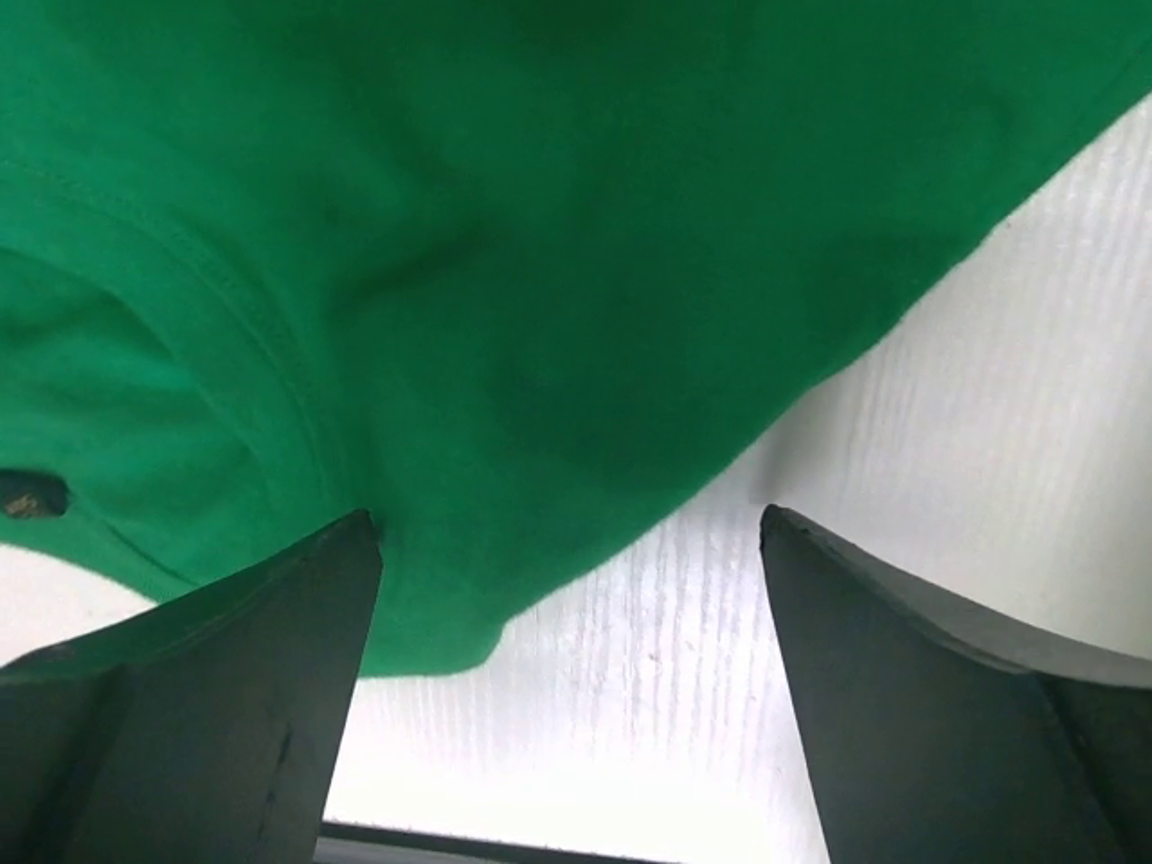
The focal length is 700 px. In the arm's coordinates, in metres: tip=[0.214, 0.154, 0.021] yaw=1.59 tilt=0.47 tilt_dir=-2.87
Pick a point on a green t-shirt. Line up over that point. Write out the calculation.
Green t-shirt: at (477, 270)
Spot straight below the gripper: (577, 502)
Error right in the picture ~ -0.019 m
Error up in the picture ~ 0.051 m
Picture right, in the arm's axes = (cos(yaw), sin(yaw)) = (cos(1.59), sin(1.59)) = (-0.019, 1.000)
Picture up, in the arm's axes = (-sin(yaw), cos(yaw)) = (-1.000, -0.019)
Move = error right * picture right + error up * picture up = -0.019 * (-0.019, 1.000) + 0.051 * (-1.000, -0.019) = (-0.051, -0.020) m
New position = tip + move = (0.214, 0.154) + (-0.051, -0.020) = (0.163, 0.134) m
Length of the move = sqrt((-0.051)**2 + (-0.020)**2) = 0.055 m
Lined up to begin with (within 0.02 m)? 0.055 >= 0.02, so no
